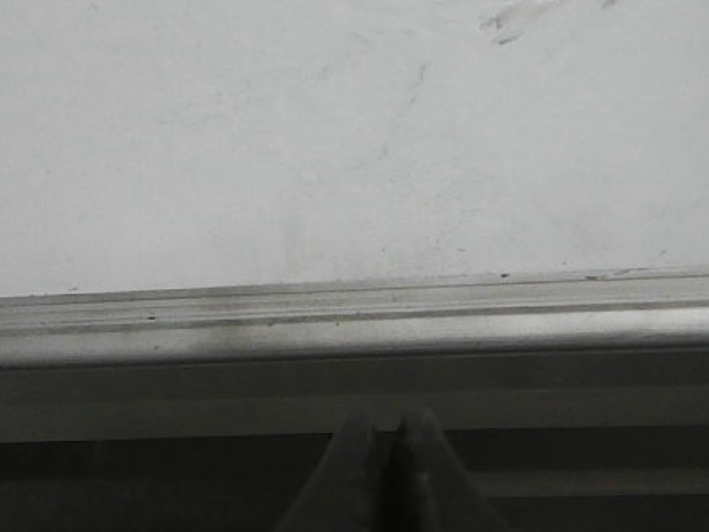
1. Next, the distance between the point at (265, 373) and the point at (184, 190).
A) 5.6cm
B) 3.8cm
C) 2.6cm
A
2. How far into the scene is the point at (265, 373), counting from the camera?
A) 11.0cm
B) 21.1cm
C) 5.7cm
B
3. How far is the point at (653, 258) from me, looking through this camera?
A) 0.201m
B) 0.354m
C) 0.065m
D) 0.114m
A
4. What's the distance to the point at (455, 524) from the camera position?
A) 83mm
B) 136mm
A
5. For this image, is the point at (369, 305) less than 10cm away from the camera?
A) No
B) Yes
A
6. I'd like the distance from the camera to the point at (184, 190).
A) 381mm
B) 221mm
B
